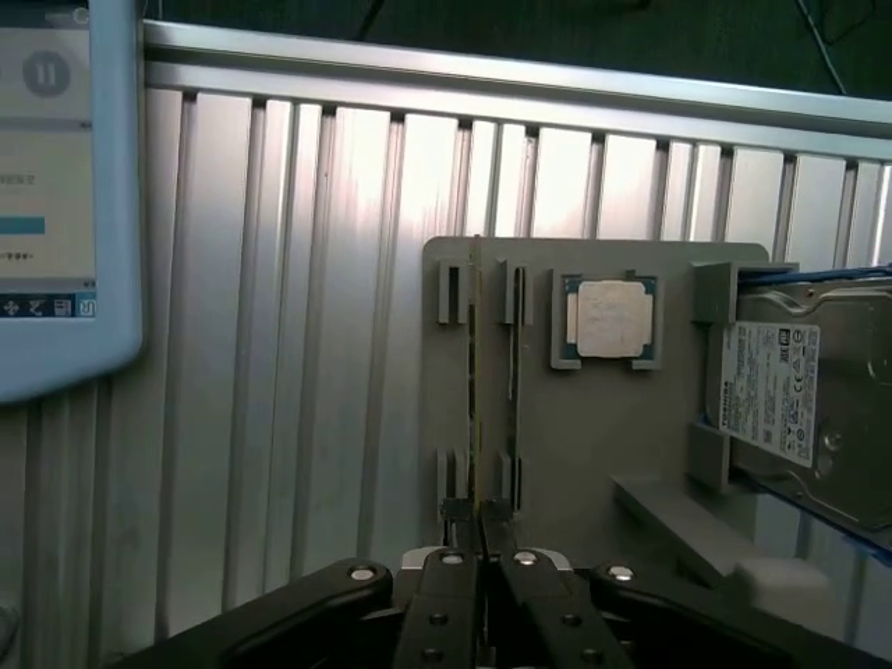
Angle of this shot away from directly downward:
4°
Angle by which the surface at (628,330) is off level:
2°
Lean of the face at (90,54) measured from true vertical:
83°
